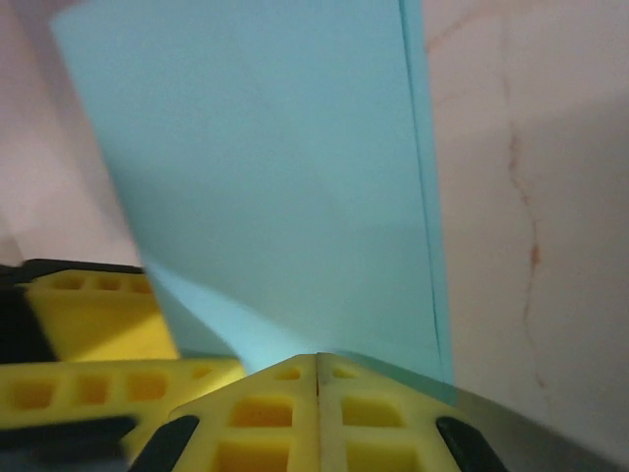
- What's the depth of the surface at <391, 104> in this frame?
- ~63mm.
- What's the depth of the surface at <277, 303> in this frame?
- ~96mm.
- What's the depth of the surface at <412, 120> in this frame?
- ~62mm.
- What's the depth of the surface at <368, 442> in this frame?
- ~59mm.
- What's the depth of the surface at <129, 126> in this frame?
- ~95mm.
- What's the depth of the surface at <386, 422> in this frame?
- ~73mm.
